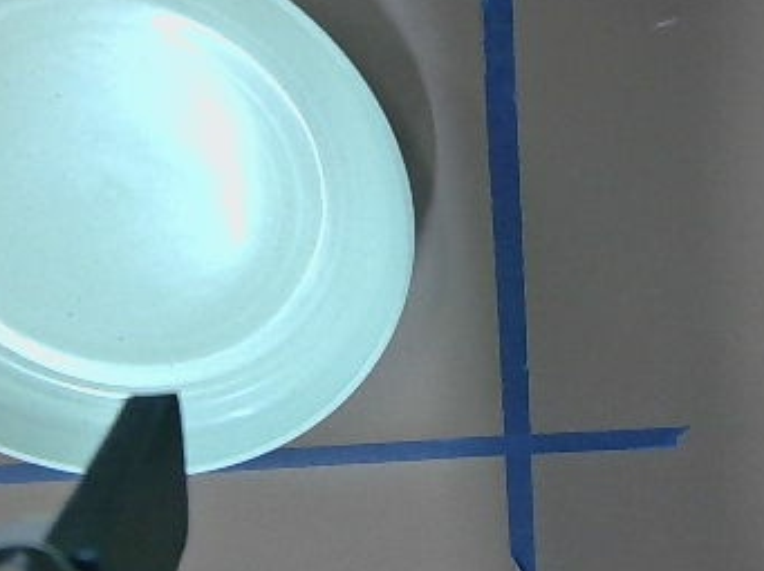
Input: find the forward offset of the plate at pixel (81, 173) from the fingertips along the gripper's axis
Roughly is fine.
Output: 7 inches
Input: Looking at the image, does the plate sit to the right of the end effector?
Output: nope
